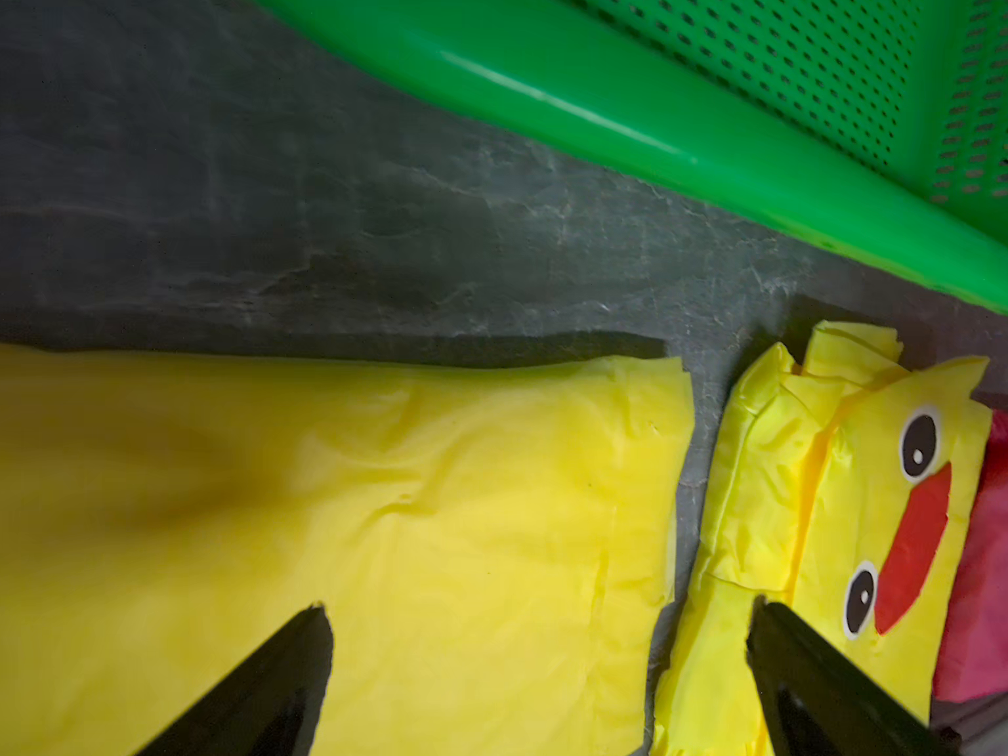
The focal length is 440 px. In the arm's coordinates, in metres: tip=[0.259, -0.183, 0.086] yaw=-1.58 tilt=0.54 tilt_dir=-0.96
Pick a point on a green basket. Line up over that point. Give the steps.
Green basket: at (942, 129)
Spot straight below the gripper: (458, 502)
Gap right in the image ≈ 0.272 m
Gap up in the image ≈ 0.151 m
Image right, in the arm's axes = (cos(yaw), sin(yaw)) = (cos(-1.58), sin(-1.58)) = (-0.009, -1.000)
Image up, in the arm's axes = (-sin(yaw), cos(yaw)) = (1.000, -0.009)
Move = gap right · image right + gap up · image up = 0.272 · (-0.009, -1.000) + 0.151 · (1.000, -0.009) = (0.149, -0.273) m
New position = tip + move = (0.259, -0.183) + (0.149, -0.273) = (0.408, -0.456) m
Distance to move = √(0.149² + (-0.273)²) = 0.311 m
Lined up before the move (within 0.02 m)? 0.311 ≥ 0.02, so no
